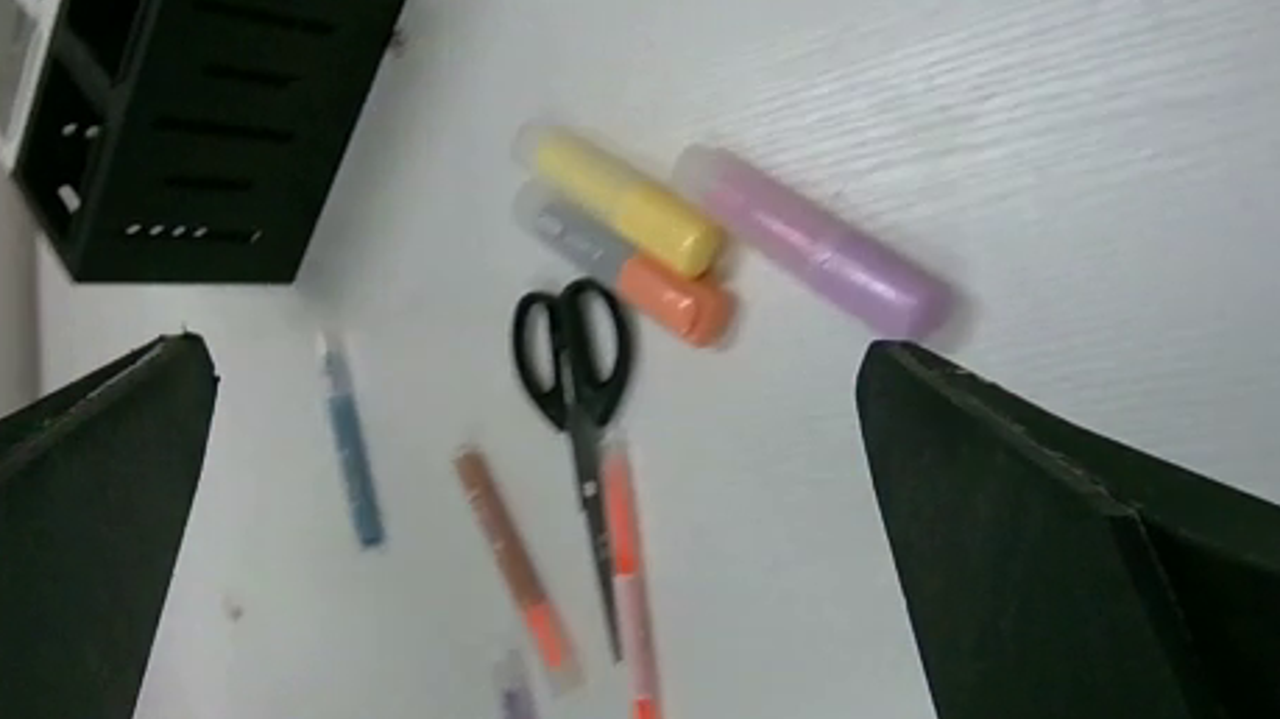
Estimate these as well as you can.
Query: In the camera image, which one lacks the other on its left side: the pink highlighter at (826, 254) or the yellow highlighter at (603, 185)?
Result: the yellow highlighter
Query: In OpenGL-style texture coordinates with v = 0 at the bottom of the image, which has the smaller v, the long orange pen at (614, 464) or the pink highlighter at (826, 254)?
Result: the long orange pen
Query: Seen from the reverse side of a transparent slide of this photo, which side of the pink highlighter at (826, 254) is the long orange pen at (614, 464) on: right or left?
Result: right
